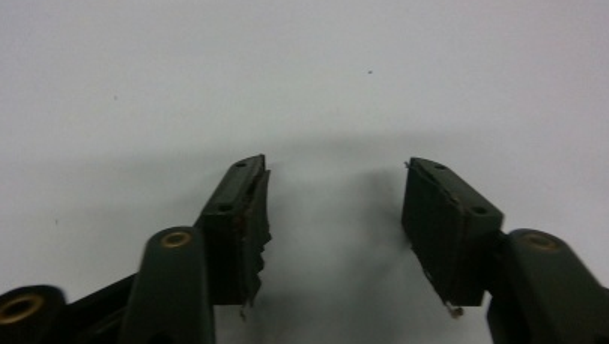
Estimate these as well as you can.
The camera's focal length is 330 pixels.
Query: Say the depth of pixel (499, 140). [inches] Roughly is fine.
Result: 6 in
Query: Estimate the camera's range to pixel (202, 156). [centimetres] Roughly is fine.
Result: 15 cm
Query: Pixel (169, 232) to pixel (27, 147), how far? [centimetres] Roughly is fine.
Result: 12 cm
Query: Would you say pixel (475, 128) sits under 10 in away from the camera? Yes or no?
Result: yes
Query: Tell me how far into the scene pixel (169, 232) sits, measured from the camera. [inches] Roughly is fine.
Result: 3 in
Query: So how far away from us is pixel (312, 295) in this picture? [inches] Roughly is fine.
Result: 5 in
